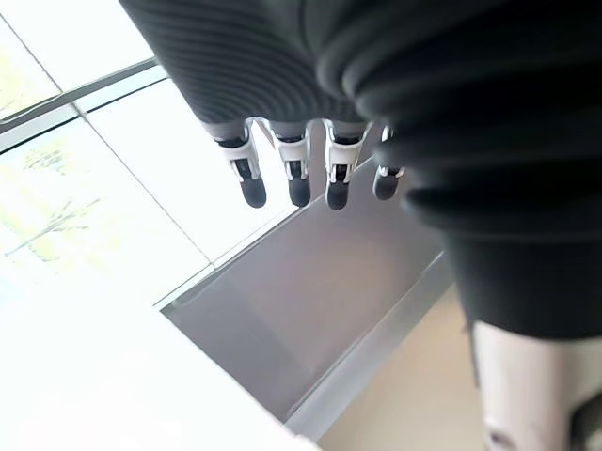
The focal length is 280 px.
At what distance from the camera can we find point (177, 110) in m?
1.647

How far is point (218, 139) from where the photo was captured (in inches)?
4.34

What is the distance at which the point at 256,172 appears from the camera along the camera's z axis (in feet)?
0.505

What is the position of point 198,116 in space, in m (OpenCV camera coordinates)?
(-0.037, -0.040, 0.095)

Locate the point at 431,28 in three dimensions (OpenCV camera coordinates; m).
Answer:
(0.021, -0.035, 0.048)

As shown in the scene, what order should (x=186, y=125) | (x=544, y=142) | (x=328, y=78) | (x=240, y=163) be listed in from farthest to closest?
(x=186, y=125), (x=240, y=163), (x=328, y=78), (x=544, y=142)

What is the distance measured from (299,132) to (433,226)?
0.258ft

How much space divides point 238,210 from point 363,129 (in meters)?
1.758

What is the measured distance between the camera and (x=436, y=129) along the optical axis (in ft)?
0.184

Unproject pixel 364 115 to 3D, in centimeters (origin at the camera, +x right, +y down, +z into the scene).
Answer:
(1.4, -3.0, 7.1)

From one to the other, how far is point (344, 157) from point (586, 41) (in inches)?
4.55

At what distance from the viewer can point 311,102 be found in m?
0.085

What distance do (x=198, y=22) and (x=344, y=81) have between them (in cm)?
3.6

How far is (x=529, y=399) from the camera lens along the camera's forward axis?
0.281ft

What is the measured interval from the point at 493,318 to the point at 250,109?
9.0 cm

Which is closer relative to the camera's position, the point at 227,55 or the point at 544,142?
the point at 544,142

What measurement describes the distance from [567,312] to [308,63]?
80mm

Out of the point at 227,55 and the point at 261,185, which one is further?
the point at 261,185

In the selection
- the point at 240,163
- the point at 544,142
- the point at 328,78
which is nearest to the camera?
the point at 544,142

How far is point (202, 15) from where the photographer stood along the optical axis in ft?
0.214

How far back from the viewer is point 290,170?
0.576 feet

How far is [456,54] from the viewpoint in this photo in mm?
48

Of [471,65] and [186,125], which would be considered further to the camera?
[186,125]
